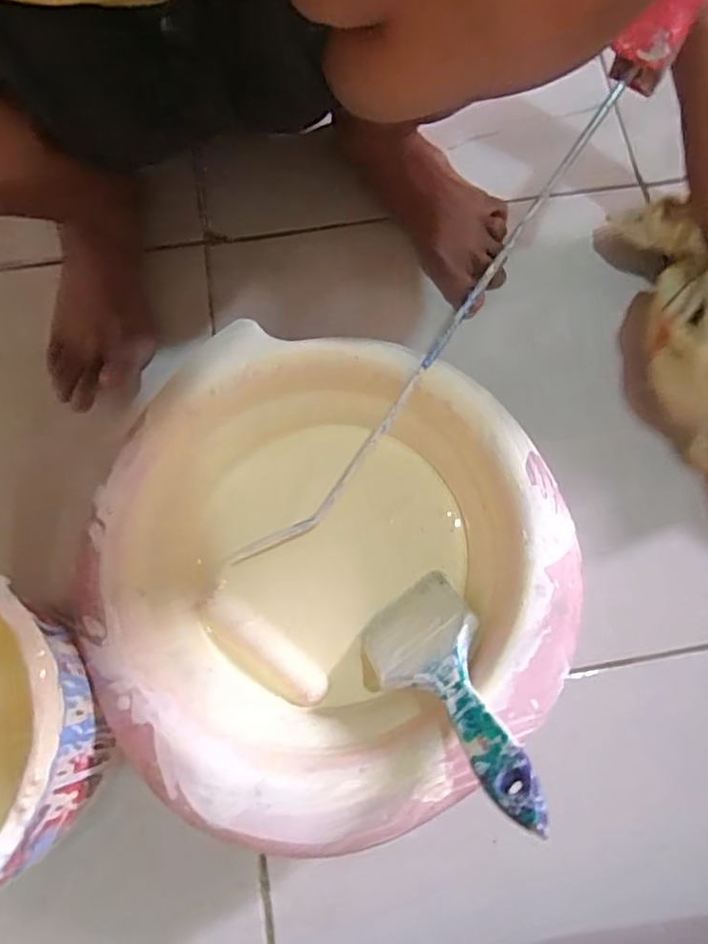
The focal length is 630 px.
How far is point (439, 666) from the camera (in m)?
0.354
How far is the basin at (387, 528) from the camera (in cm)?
42.4
